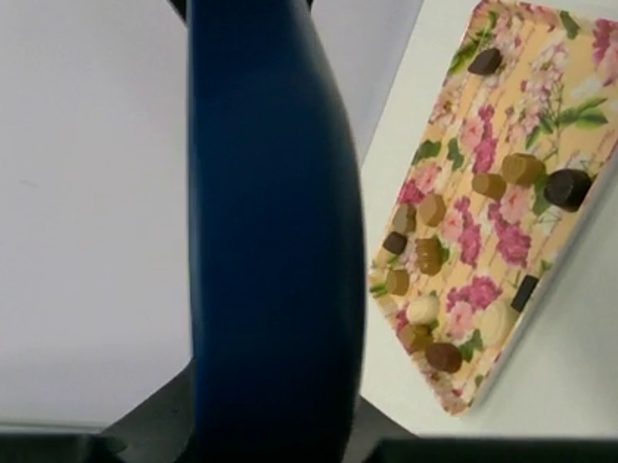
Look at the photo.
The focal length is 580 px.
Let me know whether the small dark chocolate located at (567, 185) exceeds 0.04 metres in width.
No.

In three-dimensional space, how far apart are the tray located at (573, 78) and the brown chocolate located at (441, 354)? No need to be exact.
0.23 metres or so.

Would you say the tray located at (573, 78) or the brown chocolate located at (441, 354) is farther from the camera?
The brown chocolate is deeper.

